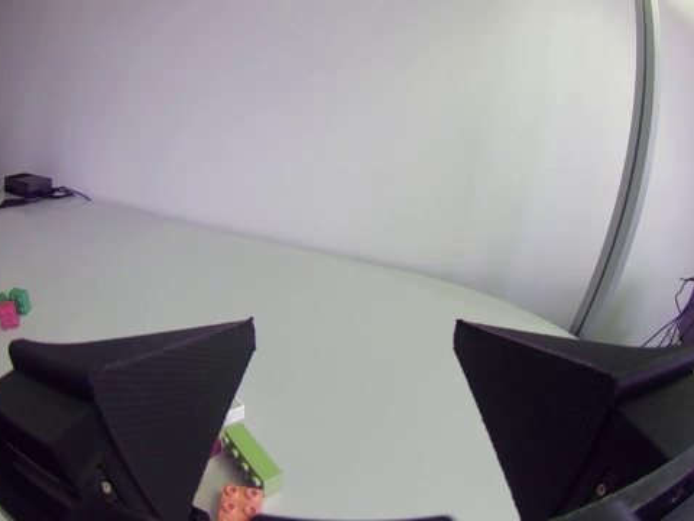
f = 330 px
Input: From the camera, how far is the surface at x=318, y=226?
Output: That's 80.9 centimetres.
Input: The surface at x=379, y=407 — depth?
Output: Approximately 35.1 centimetres.
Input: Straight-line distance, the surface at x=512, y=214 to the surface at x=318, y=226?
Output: Roughly 49.6 centimetres in a straight line.
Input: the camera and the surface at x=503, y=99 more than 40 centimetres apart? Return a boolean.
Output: true
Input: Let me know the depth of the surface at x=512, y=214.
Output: The depth is 76.3 centimetres.
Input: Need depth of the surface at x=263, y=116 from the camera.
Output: Estimated at 72.3 centimetres.
